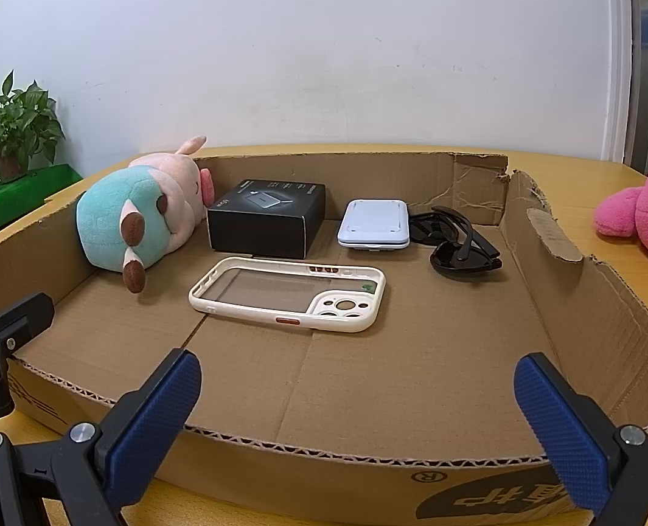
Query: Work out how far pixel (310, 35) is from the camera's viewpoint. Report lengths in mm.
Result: Around 756 mm.
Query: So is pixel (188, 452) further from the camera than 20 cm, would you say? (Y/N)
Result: N
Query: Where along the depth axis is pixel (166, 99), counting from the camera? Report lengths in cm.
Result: Roughly 89.2 cm from the viewpoint.
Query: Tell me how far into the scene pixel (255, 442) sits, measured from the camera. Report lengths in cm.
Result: About 9.9 cm from the camera.
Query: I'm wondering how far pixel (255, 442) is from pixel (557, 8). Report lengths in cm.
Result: My estimate is 98.4 cm.
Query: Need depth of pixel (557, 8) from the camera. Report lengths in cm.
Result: It's 59.5 cm away.
